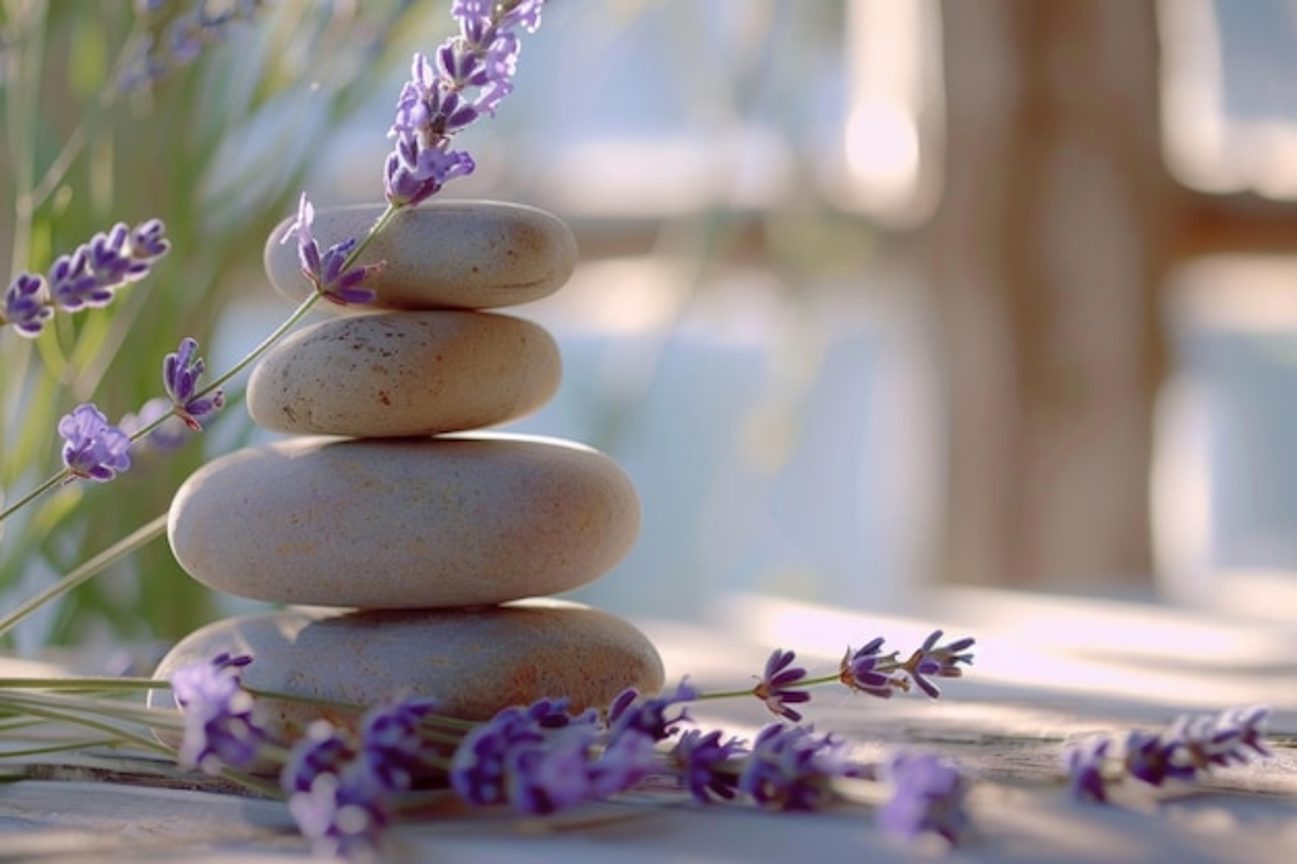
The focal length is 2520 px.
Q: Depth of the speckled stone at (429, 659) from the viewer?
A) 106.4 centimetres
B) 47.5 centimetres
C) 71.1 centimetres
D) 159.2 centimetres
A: B
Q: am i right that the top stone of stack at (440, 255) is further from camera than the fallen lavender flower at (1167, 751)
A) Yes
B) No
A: A
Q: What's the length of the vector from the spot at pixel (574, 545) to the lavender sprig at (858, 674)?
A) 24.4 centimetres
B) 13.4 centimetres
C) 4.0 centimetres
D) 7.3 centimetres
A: D
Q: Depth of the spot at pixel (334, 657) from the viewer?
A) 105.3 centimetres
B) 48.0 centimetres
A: B
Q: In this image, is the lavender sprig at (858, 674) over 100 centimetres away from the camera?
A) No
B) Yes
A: A
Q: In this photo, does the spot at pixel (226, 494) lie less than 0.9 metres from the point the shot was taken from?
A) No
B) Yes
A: B
